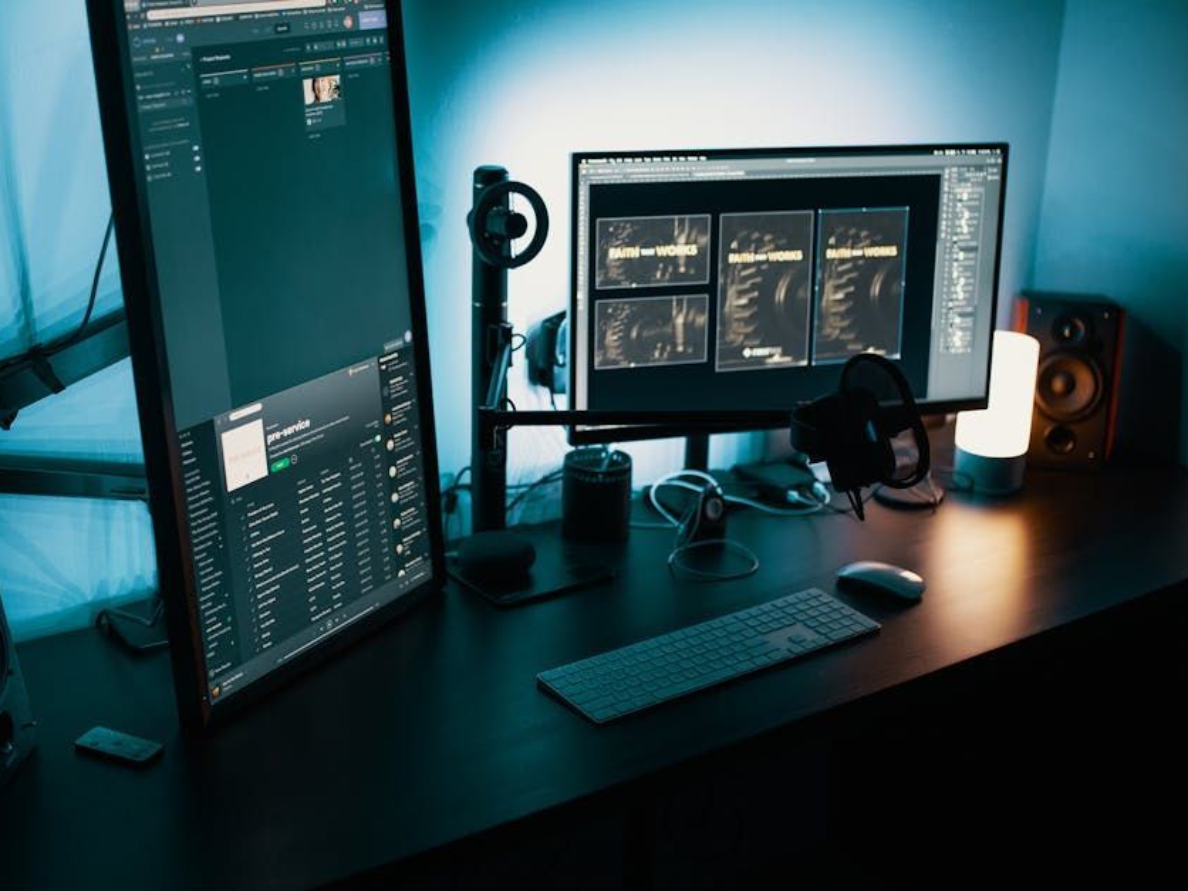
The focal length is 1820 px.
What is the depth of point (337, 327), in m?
1.961
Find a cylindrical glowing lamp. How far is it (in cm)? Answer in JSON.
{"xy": [999, 421], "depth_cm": 245.5}
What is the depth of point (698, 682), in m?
1.922
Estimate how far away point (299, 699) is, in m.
1.901
